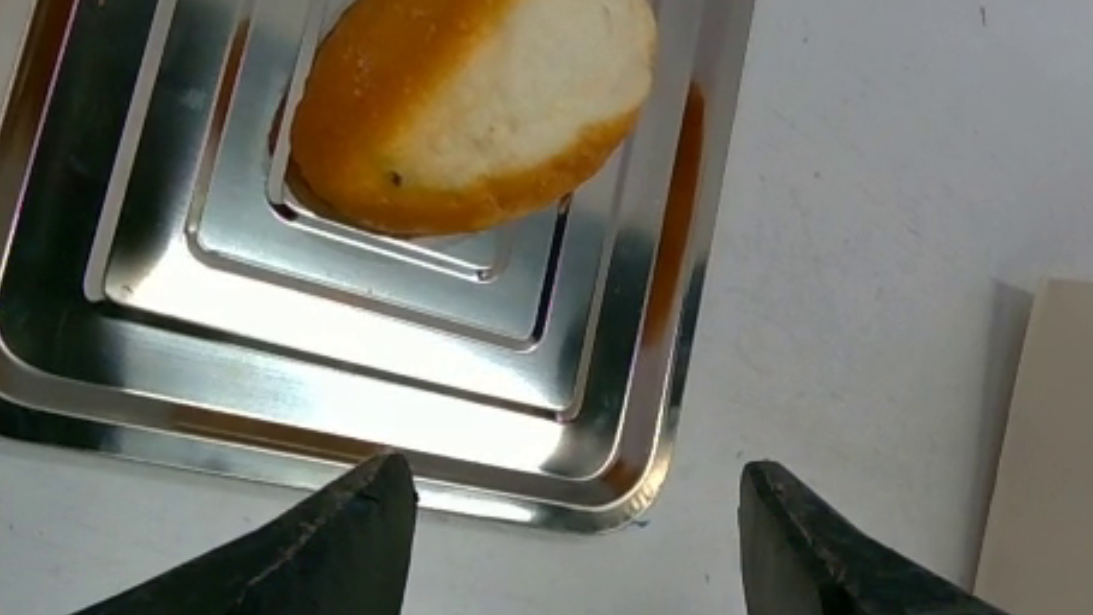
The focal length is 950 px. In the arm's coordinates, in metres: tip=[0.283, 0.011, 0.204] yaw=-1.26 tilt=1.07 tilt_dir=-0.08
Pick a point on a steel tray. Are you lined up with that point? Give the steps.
Steel tray: at (126, 291)
Where the gripper would land, going straight down: (259, 452)
Offset right in the image ~ -0.041 m
Offset up in the image ~ 0.049 m
Image right, in the arm's axes = (cos(yaw), sin(yaw)) = (cos(-1.26), sin(-1.26)) = (0.306, -0.952)
Image up, in the arm's axes = (-sin(yaw), cos(yaw)) = (0.952, 0.306)
Move = offset right * image right + offset up * image up = -0.041 * (0.306, -0.952) + 0.049 * (0.952, 0.306) = (0.034, 0.054) m
New position = tip + move = (0.283, 0.011) + (0.034, 0.054) = (0.317, 0.065) m
Distance to move = sqrt(0.034**2 + 0.054**2) = 0.064 m
Lined up (within 0.02 m)? 0.064 >= 0.02, so no
